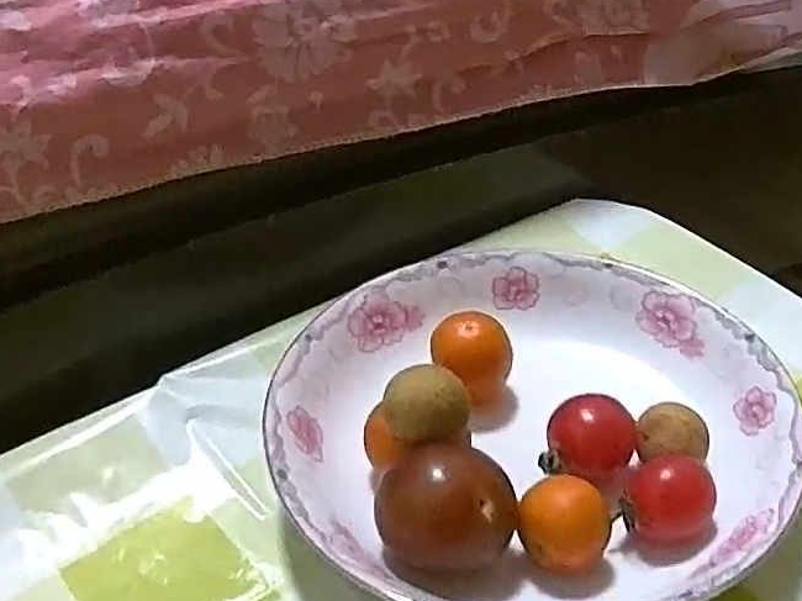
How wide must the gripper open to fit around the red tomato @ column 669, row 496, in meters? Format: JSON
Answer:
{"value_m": 0.029}
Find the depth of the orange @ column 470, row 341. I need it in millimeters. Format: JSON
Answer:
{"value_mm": 322}
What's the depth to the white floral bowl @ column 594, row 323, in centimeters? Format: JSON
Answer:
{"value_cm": 36.4}
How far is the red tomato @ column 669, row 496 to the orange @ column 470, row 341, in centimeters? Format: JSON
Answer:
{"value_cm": 9.2}
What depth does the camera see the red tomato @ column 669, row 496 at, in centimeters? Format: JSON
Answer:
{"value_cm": 28.3}
